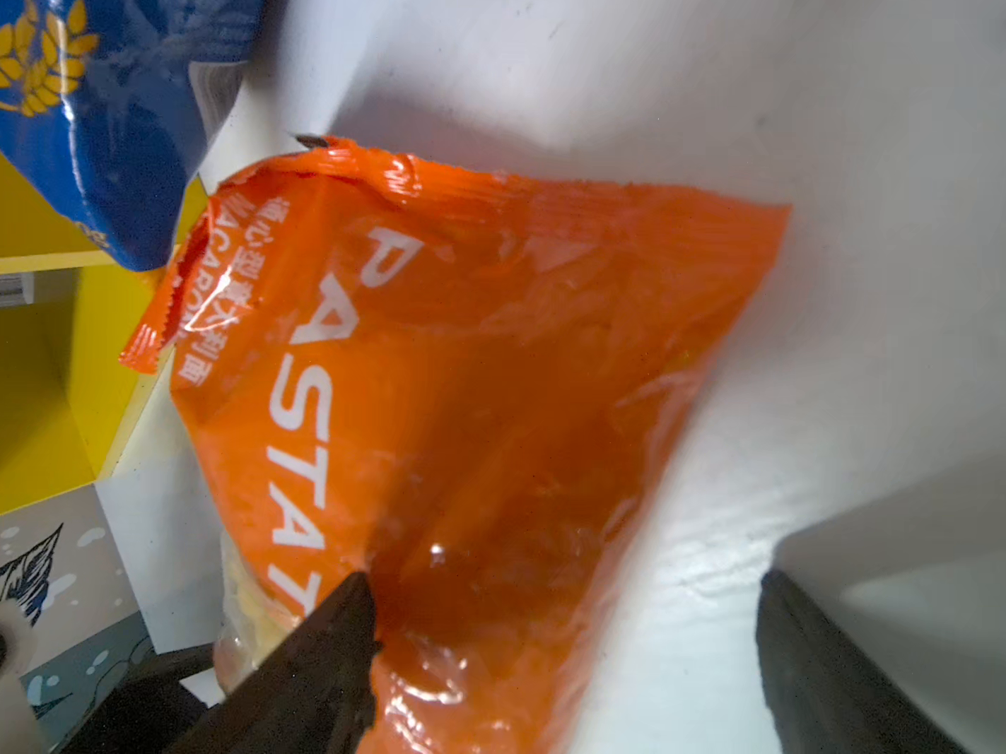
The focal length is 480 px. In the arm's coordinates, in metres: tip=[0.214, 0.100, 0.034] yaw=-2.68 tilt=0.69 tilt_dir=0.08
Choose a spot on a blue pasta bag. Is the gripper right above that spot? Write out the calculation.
Blue pasta bag: at (82, 16)
Where the gripper would land: (561, 594)
Offset right in the picture ≈ -0.098 m
Offset up in the picture ≈ 0.107 m
Picture right, in the arm's axes = (cos(yaw), sin(yaw)) = (cos(-2.68), sin(-2.68)) = (-0.895, -0.445)
Picture up, in the arm's axes = (-sin(yaw), cos(yaw)) = (0.445, -0.895)
Move = offset right · picture right + offset up · picture up = -0.098 · (-0.895, -0.445) + 0.107 · (0.445, -0.895) = (0.135, -0.052) m
Target = tip + move = (0.214, 0.100) + (0.135, -0.052) = (0.349, 0.048) m
Length of the move = √(0.135² + (-0.052)²) = 0.145 m
Lined up (within 0.02 m)? 0.145 ≥ 0.02, so no
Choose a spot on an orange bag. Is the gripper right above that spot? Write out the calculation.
Orange bag: at (449, 337)
Where the gripper would land: (561, 594)
Offset right in the picture ≈ -0.019 m
Offset up in the picture ≈ 0.049 m
Picture right, in the arm's axes = (cos(yaw), sin(yaw)) = (cos(-2.68), sin(-2.68)) = (-0.895, -0.445)
Picture up, in the arm's axes = (-sin(yaw), cos(yaw)) = (0.445, -0.895)
Move = offset right · picture right + offset up · picture up = -0.019 · (-0.895, -0.445) + 0.049 · (0.445, -0.895) = (0.039, -0.035) m
Target = tip + move = (0.214, 0.100) + (0.039, -0.035) = (0.253, 0.065) m
Length of the move = √(0.039² + (-0.035)²) = 0.052 m
Lined up (within 0.02 m)? 0.052 ≥ 0.02, so no
